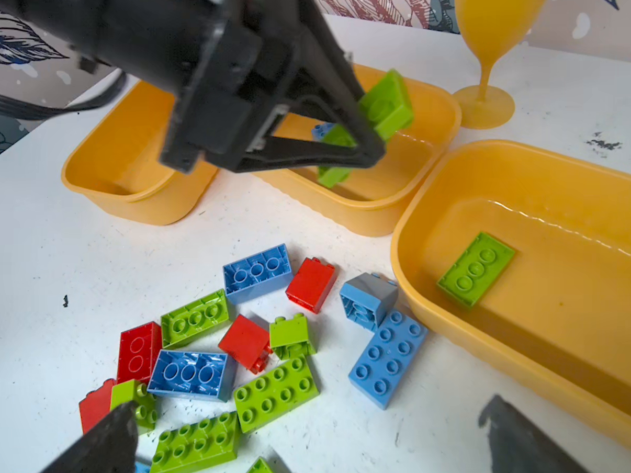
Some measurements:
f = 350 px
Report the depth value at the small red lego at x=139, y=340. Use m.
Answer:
About 0.32 m.
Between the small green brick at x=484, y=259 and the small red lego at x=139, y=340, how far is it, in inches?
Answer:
12 in or so.
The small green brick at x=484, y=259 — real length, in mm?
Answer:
My estimate is 64 mm.
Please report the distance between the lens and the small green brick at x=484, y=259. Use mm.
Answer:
Depth: 301 mm.
